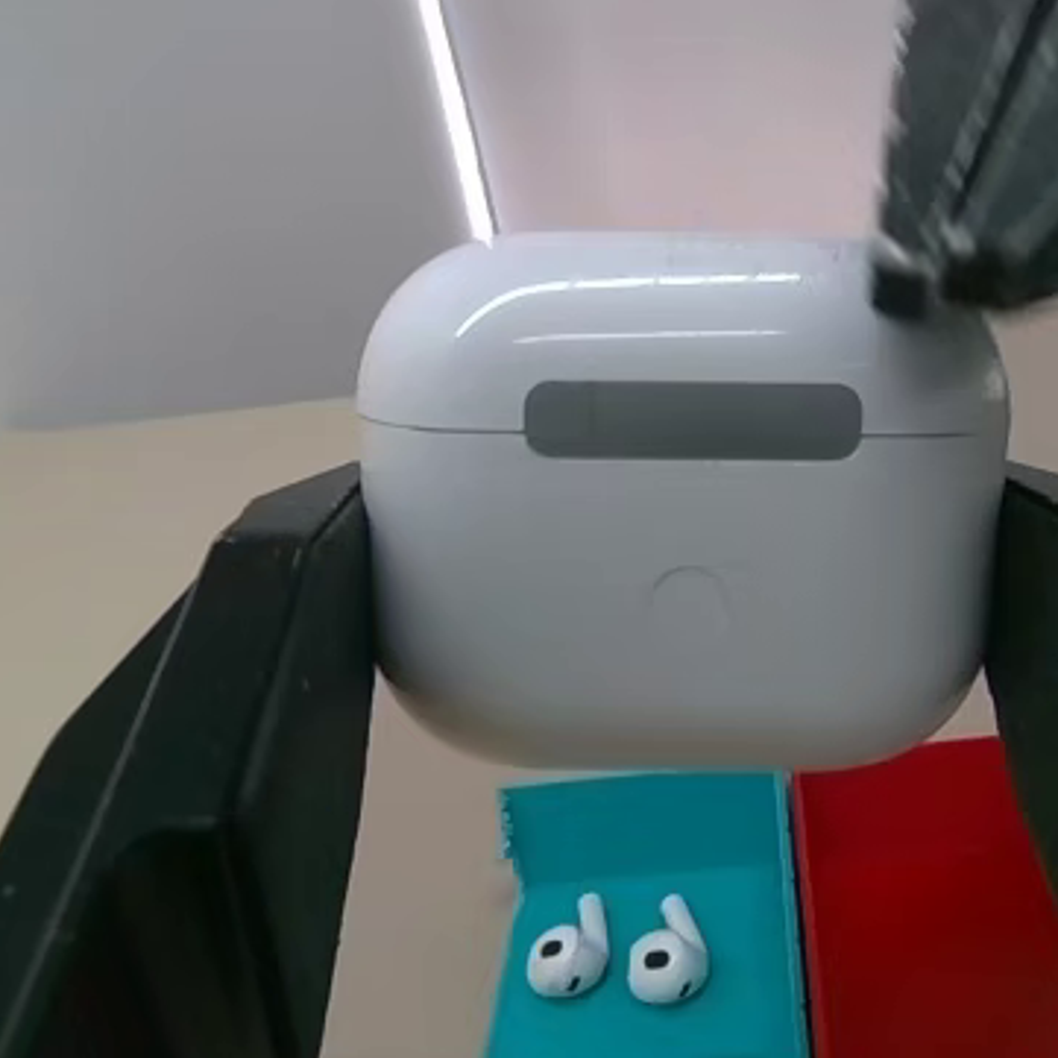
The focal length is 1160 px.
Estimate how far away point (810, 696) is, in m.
0.088
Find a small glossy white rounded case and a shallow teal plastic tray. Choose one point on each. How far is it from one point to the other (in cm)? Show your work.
Small glossy white rounded case: pixel (681, 493), depth ≈ 8.6 cm
Shallow teal plastic tray: pixel (652, 892), depth ≈ 28.1 cm
Offset across the image ≈ 10.7 cm
Depth offset = 28.1 - 8.6 = 19.5 cm
Total distance = sqrt(offset across the image^2 + depth offset^2) = sqrt(10.7^2 + 19.5^2) = 22.2 cm
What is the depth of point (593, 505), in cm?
8.6
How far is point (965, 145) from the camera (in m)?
0.064
